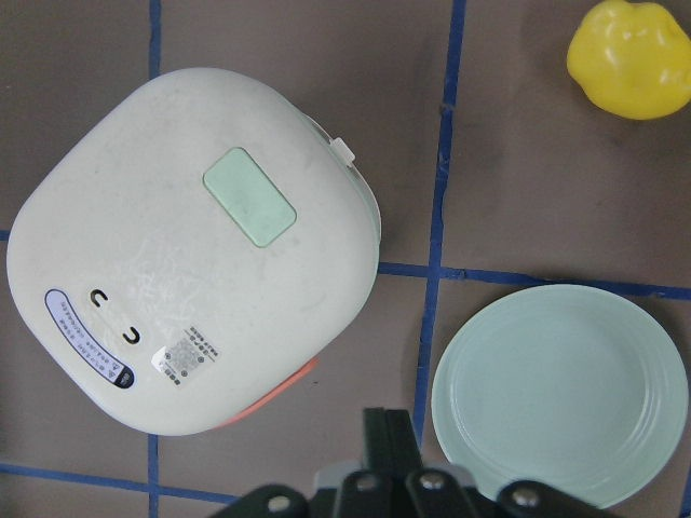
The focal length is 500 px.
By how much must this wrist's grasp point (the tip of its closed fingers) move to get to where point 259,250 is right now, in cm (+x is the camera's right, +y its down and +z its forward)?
(-5.5, -6.2, 8.0)

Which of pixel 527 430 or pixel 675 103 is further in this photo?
pixel 527 430

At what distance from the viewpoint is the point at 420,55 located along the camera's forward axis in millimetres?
389

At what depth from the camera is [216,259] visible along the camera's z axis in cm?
24.1

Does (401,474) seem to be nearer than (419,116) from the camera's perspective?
Yes

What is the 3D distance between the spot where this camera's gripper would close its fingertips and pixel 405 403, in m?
0.296

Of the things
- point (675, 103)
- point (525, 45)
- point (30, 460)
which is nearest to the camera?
point (675, 103)

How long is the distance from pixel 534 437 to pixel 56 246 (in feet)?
1.279

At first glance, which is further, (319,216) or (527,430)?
(527,430)

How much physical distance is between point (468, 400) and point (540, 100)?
25.2 centimetres

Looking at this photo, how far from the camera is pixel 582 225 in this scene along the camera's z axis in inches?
15.73

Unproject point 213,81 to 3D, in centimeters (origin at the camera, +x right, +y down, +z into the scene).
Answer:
(-6.6, -8.3, 23.6)

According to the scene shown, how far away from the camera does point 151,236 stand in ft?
0.796

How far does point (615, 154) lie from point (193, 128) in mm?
319

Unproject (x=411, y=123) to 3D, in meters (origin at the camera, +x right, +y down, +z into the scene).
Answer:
(0.048, -0.106, 0.399)

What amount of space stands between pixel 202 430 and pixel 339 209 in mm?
148

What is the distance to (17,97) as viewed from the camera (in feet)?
1.417

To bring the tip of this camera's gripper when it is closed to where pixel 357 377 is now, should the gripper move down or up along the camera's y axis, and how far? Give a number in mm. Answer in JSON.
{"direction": "down", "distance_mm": 48}

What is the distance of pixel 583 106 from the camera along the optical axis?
383 mm

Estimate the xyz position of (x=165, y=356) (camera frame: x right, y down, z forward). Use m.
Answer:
(-0.095, 0.051, 0.254)

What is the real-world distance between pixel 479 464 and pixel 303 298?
0.940 ft

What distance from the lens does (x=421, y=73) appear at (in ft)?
1.284

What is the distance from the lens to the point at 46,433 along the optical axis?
491 millimetres

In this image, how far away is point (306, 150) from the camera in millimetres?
238

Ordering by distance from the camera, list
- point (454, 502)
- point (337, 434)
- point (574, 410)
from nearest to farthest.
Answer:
point (454, 502)
point (574, 410)
point (337, 434)

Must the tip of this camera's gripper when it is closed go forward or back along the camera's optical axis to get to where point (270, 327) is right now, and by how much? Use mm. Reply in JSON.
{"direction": "forward", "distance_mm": 87}

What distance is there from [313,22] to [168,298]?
26.0 cm
